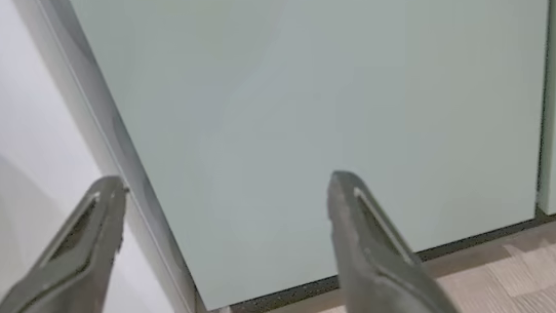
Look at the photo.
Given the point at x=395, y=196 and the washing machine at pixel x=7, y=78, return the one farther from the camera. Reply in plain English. The point at x=395, y=196 sits farther back.
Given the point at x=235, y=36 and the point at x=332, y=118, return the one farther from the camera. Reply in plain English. The point at x=332, y=118 sits farther back.
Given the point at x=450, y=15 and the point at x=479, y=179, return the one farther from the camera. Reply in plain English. The point at x=479, y=179 sits farther back.
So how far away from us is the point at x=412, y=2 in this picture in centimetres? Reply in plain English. It's 44.9 cm away.
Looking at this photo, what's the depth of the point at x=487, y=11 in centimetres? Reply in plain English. Somewhere near 47.1 cm.
